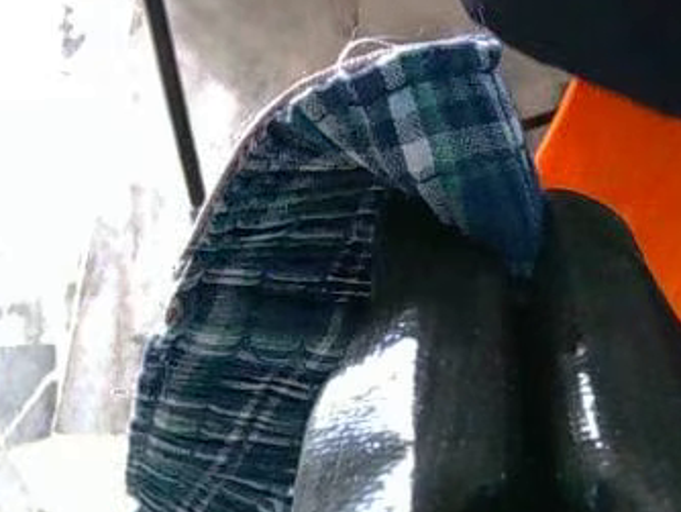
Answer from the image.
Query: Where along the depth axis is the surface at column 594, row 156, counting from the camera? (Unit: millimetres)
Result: 591 mm
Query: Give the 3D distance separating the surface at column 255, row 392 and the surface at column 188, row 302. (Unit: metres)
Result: 0.016 m
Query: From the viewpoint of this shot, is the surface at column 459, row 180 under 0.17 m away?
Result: Yes
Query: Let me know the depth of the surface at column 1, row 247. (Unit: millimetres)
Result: 884 mm
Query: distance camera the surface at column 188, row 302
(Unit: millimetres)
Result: 116 mm
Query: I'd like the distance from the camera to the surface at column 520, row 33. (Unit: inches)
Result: 18.6 in
